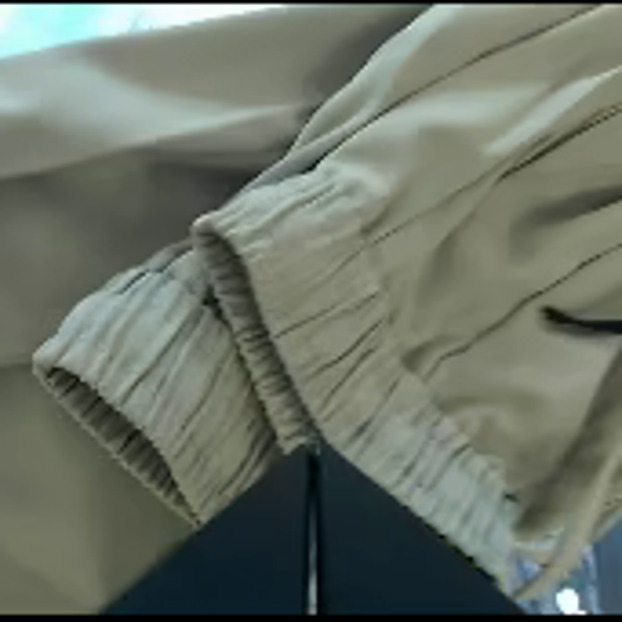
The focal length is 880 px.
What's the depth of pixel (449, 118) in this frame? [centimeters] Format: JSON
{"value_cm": 32.8}

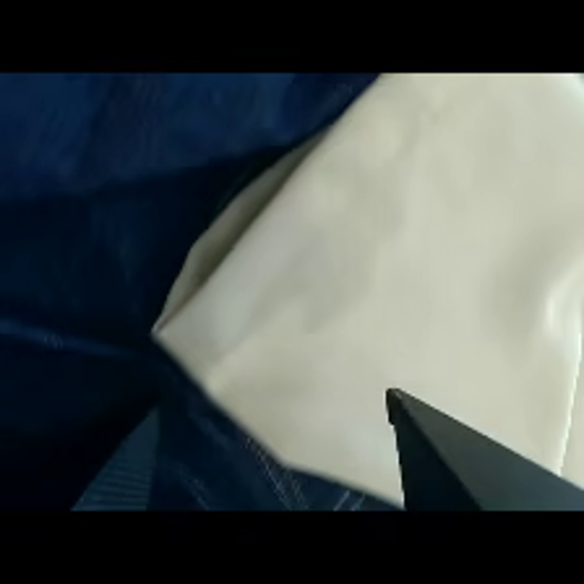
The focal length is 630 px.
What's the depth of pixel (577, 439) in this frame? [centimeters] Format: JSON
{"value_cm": 32.9}

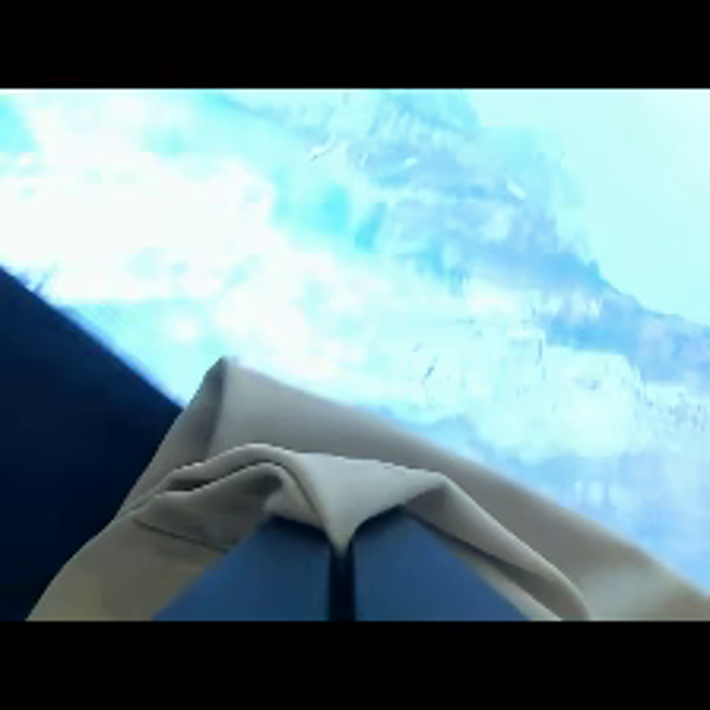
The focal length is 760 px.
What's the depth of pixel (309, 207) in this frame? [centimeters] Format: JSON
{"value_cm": 31.9}

